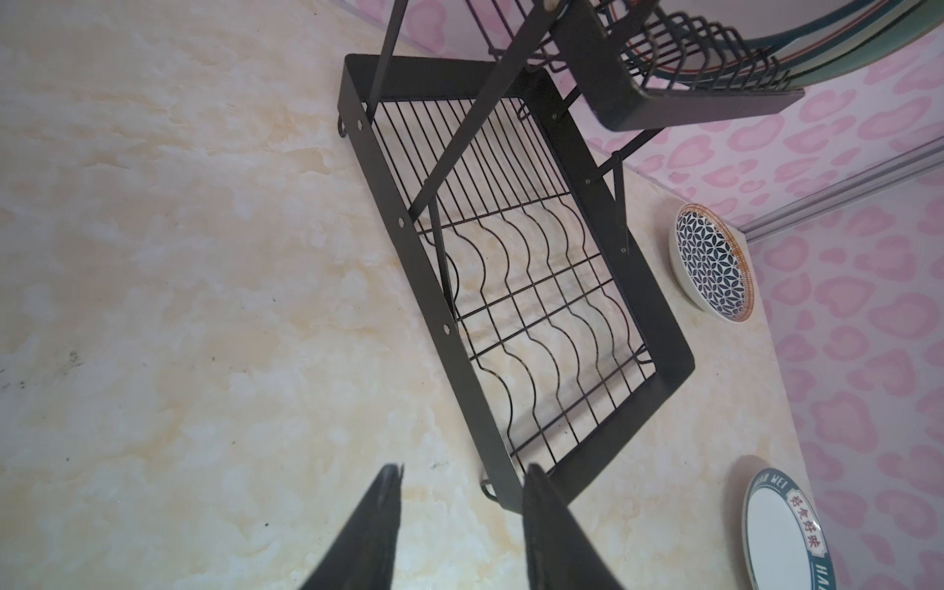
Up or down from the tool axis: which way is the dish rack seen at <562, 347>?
Go down.
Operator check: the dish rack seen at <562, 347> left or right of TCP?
The dish rack seen at <562, 347>? right.
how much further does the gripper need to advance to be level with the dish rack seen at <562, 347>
Close to 25.9 centimetres.
